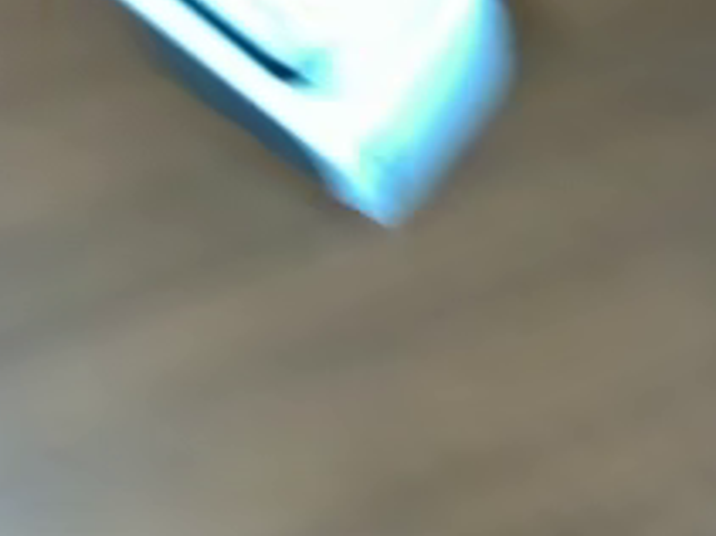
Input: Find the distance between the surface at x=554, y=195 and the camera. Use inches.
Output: Approximately 16.3 in
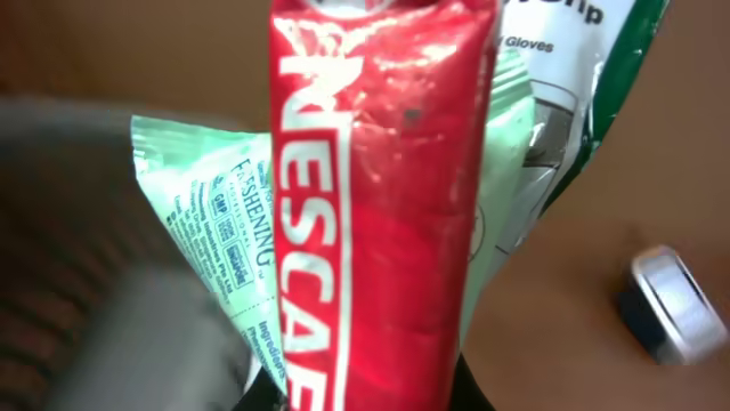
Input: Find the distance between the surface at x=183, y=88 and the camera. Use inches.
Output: Approximately 21.5 in
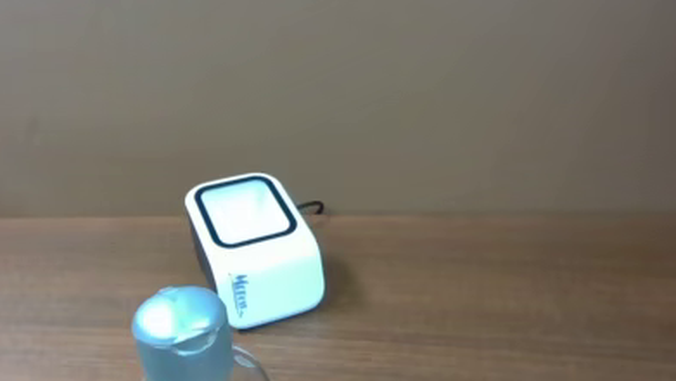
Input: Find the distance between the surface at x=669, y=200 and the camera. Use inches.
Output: Approximately 23.7 in
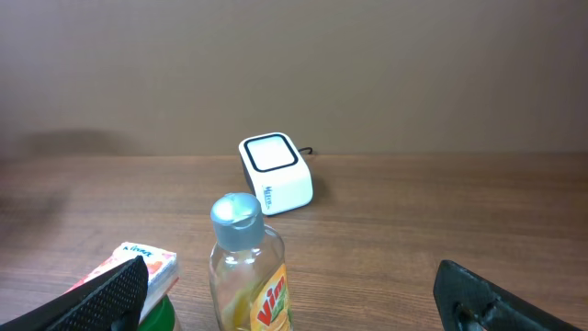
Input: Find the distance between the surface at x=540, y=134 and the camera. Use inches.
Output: Approximately 21.3 in
